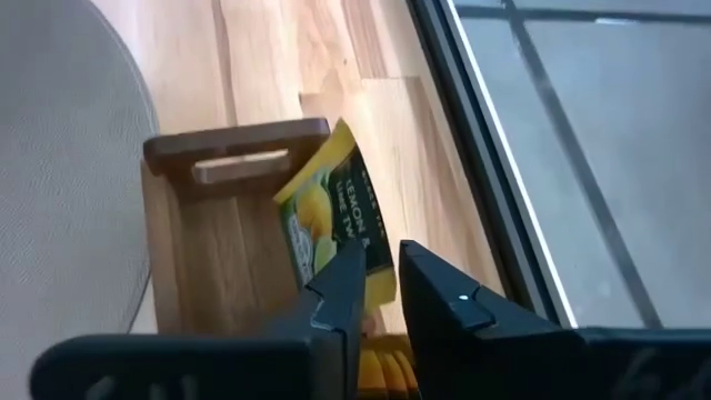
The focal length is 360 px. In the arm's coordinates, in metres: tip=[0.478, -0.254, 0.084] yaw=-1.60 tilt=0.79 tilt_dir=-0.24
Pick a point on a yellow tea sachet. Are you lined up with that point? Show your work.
Yellow tea sachet: at (331, 211)
Going straight down, the gripper lands at: (382, 266)
Error right in the image: about -0.015 m
Error up in the image: about 0.023 m
Image right, in the arm's axes = (cos(yaw), sin(yaw)) = (cos(-1.60), sin(-1.60)) = (-0.029, -1.000)
Image up, in the arm's axes = (-sin(yaw), cos(yaw)) = (1.000, -0.029)
Move = error right * image right + error up * image up = -0.015 * (-0.029, -1.000) + 0.023 * (1.000, -0.029) = (0.023, 0.014) m
Goal = tip + move = (0.478, -0.254) + (0.023, 0.014) = (0.501, -0.240) m
Length of the move = sqrt(0.023^2 + 0.014^2) = 0.027 m
Lined up (within 0.02 m)? 0.027 >= 0.02, so no
